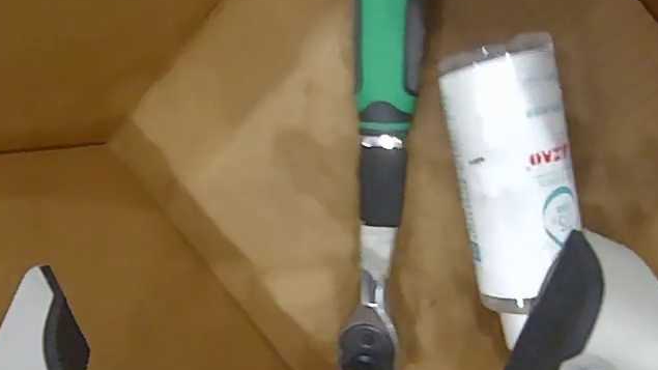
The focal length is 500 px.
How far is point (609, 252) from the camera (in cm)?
8.7
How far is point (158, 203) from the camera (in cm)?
26.1
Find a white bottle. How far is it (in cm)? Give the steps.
Pixel: (512, 169)
Opposite edges: (461, 200), (574, 180)
Span in the image = √((574 - 461)² + (200 - 180)²) = 115 px
Actual span ≈ 4.0 cm
Depth = focal length × actual span / span in the image = 500 × 4.0 / 115 = 17.4 cm
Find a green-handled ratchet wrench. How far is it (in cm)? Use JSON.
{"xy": [387, 104], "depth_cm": 19.3}
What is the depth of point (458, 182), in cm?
21.1
